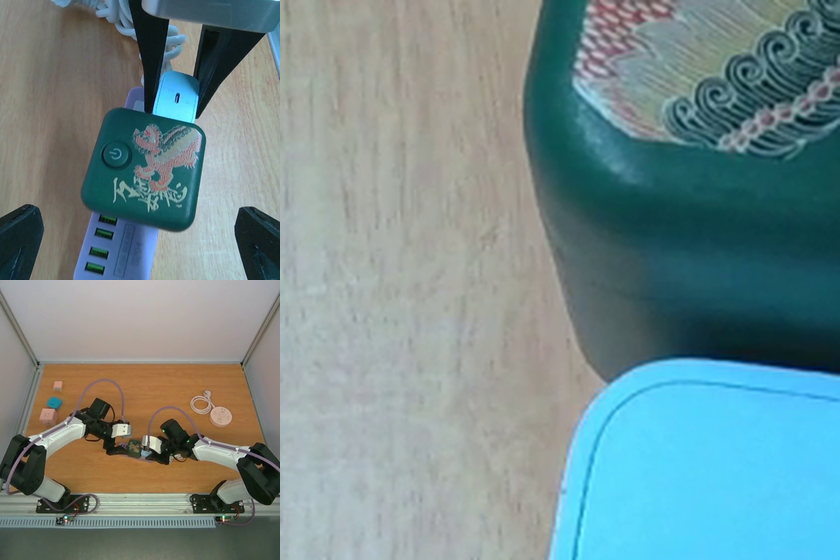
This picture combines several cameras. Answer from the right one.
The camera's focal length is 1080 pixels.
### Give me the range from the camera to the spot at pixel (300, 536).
15.4 centimetres

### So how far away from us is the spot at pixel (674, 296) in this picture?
7.2 centimetres

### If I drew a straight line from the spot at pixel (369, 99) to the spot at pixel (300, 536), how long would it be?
6.6 centimetres

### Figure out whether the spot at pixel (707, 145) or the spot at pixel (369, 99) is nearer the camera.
The spot at pixel (707, 145)

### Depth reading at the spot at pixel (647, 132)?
6.3 centimetres

